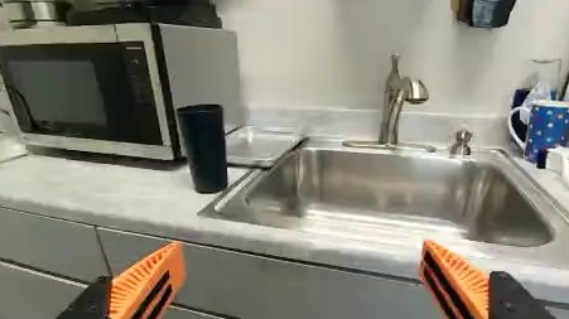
Q1. Does the blue patterned mug need a smaller clear spot on the shelf than the microwave at (101, 90) before the robot sets it down?
A1. Yes.

Q2. If a slot were cut just big enough for the microwave at (101, 90) to pass through lying flat, could the blue patterned mug also pass through it?
A2. Yes.

Q3. Which half of the frame is the better place to drop a tool that must not touch the faucet, right or left?
A3. Left.

Q4. To hold on to the blue patterned mug for as long as possible while panning, which way should the camera go, right or left?
A4. Right.

Q5. Suppose the blue patterned mug is pushed on its right side, camera view. Does it slide toward the faucet?
A5. Yes.

